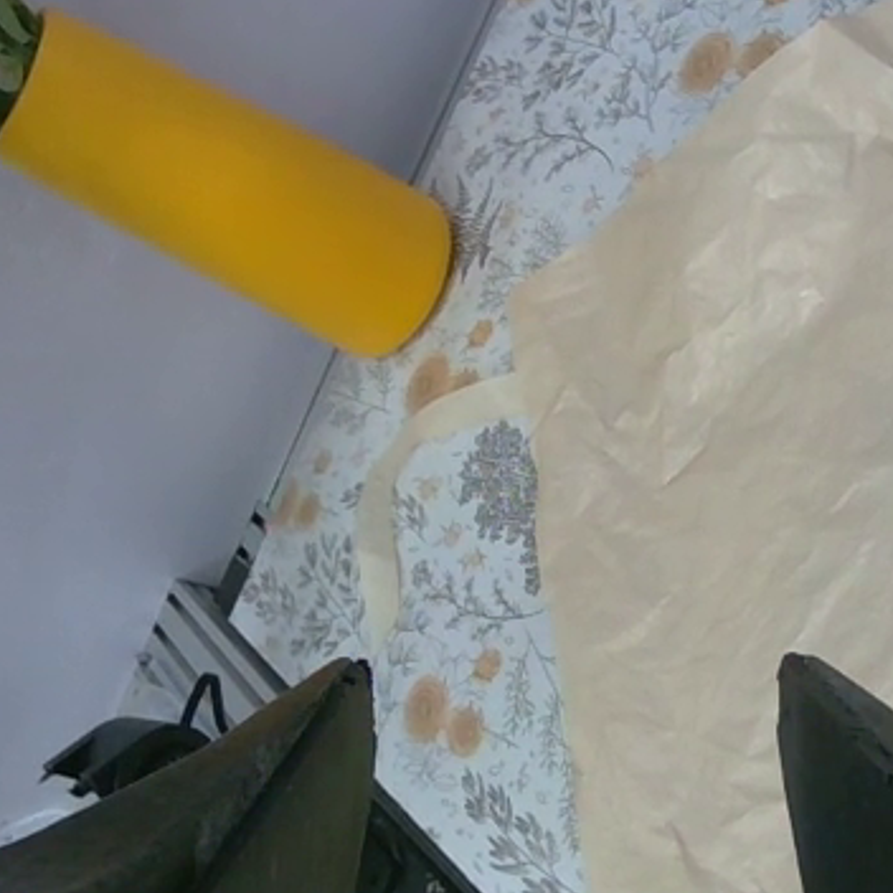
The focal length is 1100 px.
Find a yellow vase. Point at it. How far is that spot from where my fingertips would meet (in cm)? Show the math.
Where the fingertips would meet: pixel (575, 673), depth ~ 14.9 cm
Yellow vase: pixel (178, 158), depth ~ 61.7 cm
Forward = object depth - fingertip depth = 61.7 - 14.9 = 46.8 cm
Right of the fingertips ~ -22.7 cm
Down from the fingertips ~ -23.3 cm
Total distance = sqrt(forward**2 + right**2 + down**2) = sqrt(46.8**2 + (-22.7)**2 + (-23.3)**2) = 57.0 cm
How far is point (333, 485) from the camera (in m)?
0.782
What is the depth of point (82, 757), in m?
0.599
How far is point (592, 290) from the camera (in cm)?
61.6
